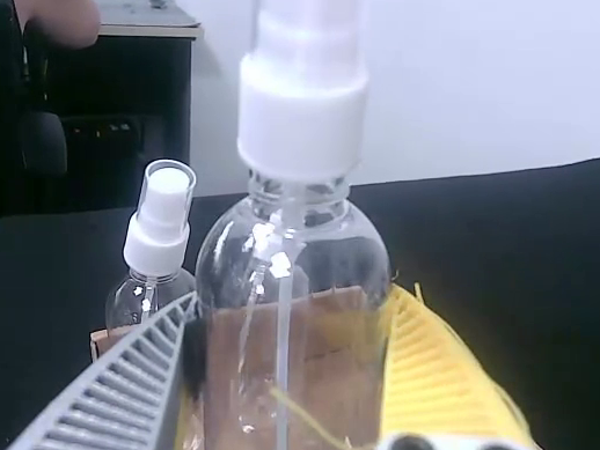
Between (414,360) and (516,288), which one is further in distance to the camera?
(516,288)

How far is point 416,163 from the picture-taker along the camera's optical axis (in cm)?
122.6

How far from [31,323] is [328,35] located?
12.45 inches

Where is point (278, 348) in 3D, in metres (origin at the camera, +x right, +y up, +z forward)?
(-0.004, -0.024, 0.102)

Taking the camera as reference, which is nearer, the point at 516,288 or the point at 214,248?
the point at 214,248

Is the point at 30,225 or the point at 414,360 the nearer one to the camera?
the point at 414,360

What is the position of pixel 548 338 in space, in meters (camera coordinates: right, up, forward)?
(0.172, -0.079, 0.377)

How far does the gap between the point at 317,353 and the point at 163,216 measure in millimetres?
110

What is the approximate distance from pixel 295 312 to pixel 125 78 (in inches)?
72.17

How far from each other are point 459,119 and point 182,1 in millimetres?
1291

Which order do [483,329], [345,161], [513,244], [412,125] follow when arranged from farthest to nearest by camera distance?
[412,125] > [513,244] > [483,329] > [345,161]

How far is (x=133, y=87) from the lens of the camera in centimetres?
178.9

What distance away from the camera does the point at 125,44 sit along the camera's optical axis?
5.617 ft

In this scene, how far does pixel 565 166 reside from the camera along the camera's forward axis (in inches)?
28.39

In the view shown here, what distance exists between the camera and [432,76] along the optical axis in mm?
1140

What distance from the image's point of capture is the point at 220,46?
77.64 inches

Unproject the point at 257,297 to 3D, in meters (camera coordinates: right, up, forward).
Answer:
(-0.008, -0.014, 0.101)

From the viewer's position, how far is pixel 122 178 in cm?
157.7

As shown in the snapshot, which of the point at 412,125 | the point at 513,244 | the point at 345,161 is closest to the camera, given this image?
the point at 345,161

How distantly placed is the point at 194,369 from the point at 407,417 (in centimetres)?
4.5

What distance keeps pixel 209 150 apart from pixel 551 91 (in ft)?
4.940

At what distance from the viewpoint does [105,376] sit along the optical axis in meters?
0.093

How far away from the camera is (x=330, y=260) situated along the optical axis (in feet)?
0.334
